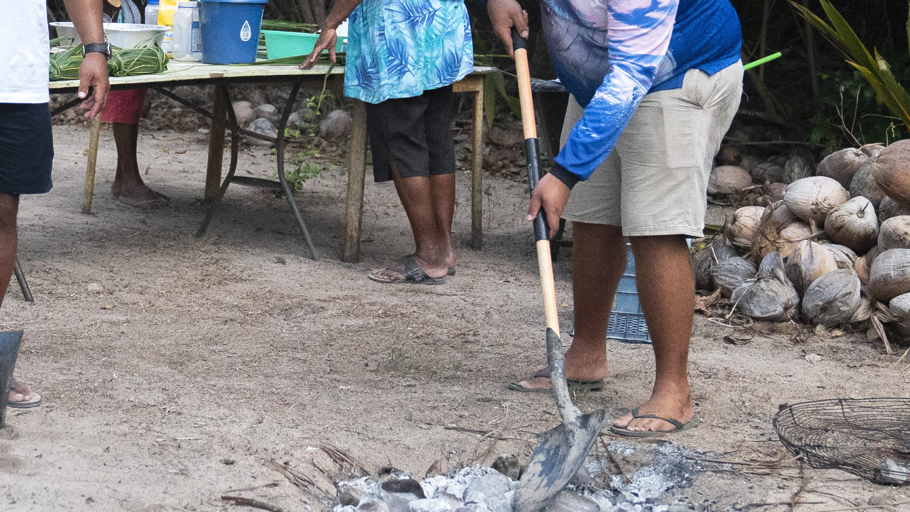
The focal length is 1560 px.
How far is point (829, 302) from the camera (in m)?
5.37
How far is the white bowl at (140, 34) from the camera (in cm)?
573.0
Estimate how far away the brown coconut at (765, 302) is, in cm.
548.0
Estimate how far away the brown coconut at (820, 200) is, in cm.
570.7
